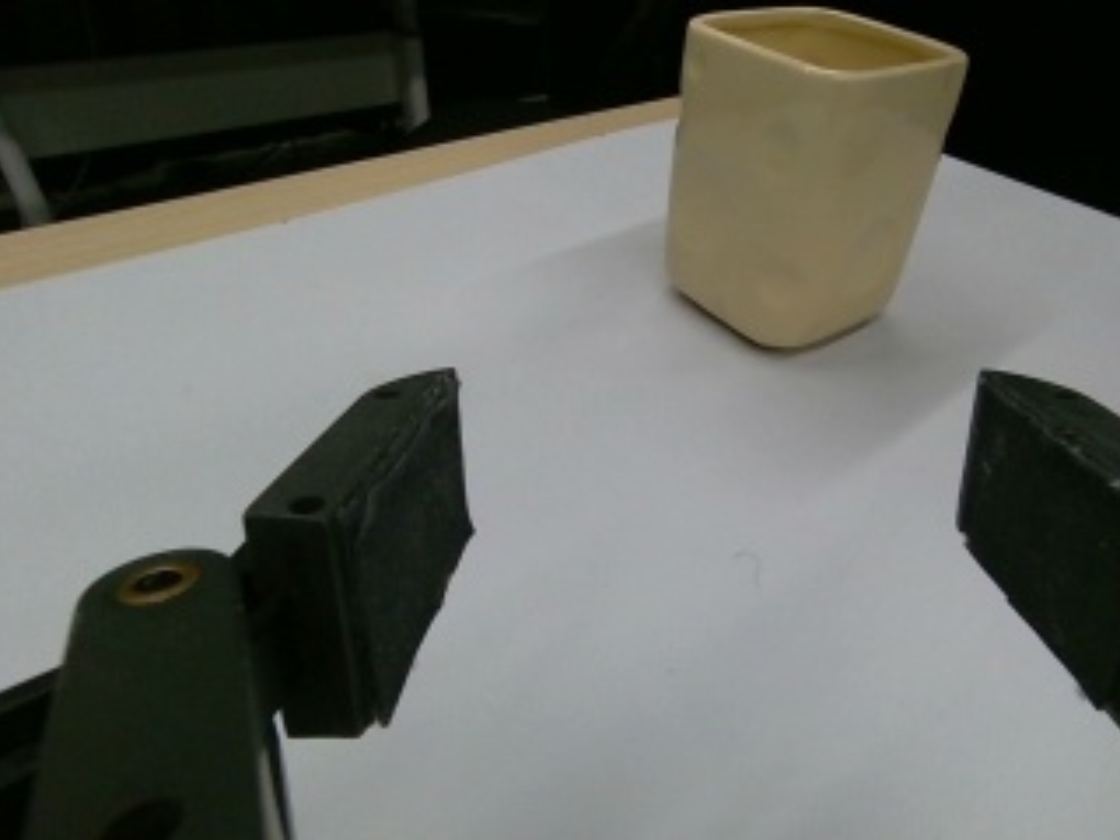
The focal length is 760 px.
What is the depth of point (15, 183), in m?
1.26
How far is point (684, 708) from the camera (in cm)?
18.9
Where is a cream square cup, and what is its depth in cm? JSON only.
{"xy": [817, 89], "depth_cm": 24.0}
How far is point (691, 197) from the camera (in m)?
0.30
